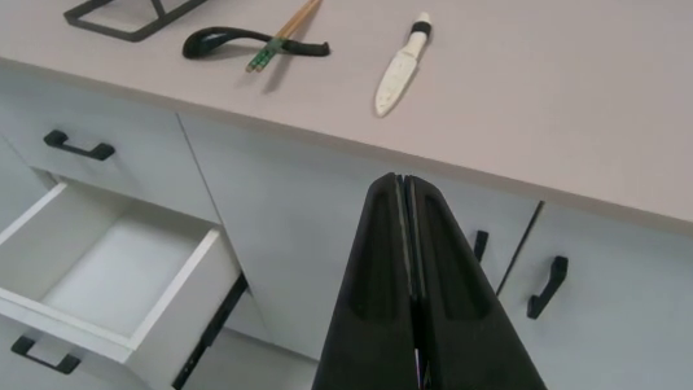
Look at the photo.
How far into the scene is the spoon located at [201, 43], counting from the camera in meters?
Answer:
approximately 0.484 m
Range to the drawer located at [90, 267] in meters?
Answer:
approximately 0.803 m
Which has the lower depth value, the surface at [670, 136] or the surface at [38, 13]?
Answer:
the surface at [670, 136]
